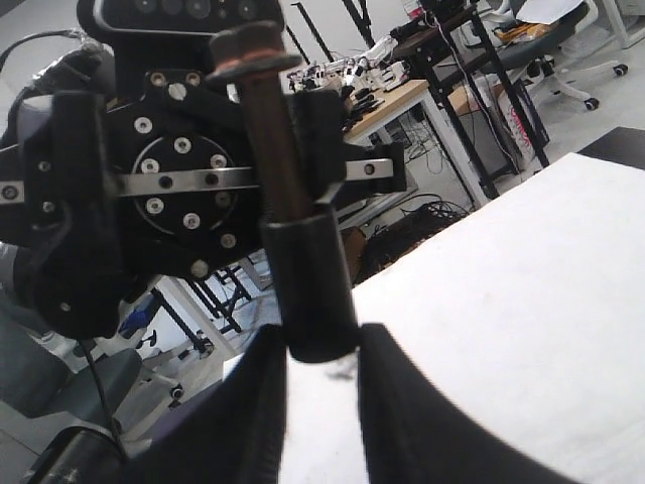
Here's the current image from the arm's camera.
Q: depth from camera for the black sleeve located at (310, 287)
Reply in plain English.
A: Somewhere near 10.7 centimetres.
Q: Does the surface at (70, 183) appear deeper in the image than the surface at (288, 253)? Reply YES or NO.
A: YES.
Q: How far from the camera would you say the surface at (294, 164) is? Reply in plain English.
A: The surface at (294, 164) sits about 10.5 centimetres away.
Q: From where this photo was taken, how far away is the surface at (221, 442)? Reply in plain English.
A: It's 6.9 centimetres away.
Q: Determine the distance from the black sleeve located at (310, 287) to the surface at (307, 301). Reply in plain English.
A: roughly 0.3 centimetres
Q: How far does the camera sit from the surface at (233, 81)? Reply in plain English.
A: 10.1 centimetres.
